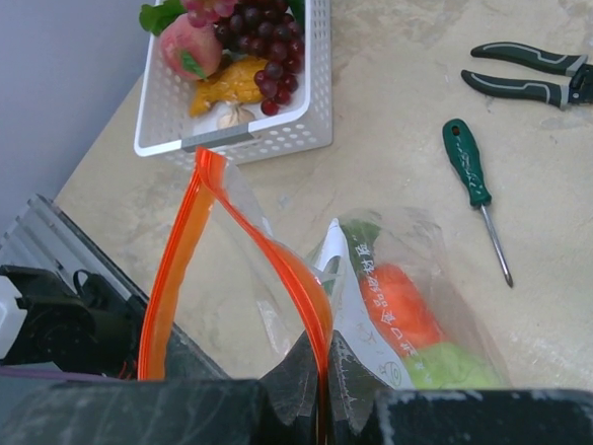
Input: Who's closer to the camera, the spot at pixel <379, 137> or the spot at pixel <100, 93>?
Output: spot at pixel <379, 137>
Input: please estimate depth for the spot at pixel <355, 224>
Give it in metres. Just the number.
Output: 0.431
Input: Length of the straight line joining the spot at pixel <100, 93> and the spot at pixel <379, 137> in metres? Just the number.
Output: 0.439
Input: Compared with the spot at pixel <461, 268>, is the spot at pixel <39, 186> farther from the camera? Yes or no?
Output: yes
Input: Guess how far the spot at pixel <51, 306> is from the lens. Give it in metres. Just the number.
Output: 0.396
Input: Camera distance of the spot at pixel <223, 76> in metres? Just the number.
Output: 0.546
